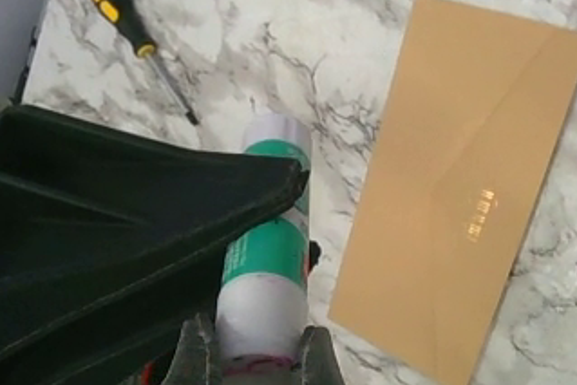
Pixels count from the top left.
How long does the envelope at (483, 85) measure from end to end?
[A] 15 cm
[B] 22 cm
Answer:
[B]
Seen from the camera, which is farther off, the glue stick at (263, 304) or the envelope at (483, 85)?
[A] the glue stick
[B] the envelope
Answer:
[B]
